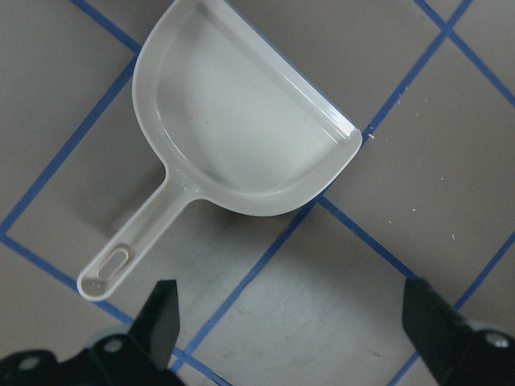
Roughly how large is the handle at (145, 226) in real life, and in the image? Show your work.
Actual size ≈ 13.4 cm
Endpoints: (83, 297), (186, 180)
Size in the image = √((186 - 83)² + (297 - 180)²) = 156 px
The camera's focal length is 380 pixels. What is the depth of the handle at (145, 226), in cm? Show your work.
Depth = focal length · actual size / size in the image = 380 · 13.4 / 156 = 32.6 cm
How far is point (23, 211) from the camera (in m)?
0.383
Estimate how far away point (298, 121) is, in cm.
41.4
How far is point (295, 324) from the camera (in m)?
0.447
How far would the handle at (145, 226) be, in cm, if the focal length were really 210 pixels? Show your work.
Depth = focal length · actual size / size in the image = 210 · 13.4 / 156 = 18.0 cm
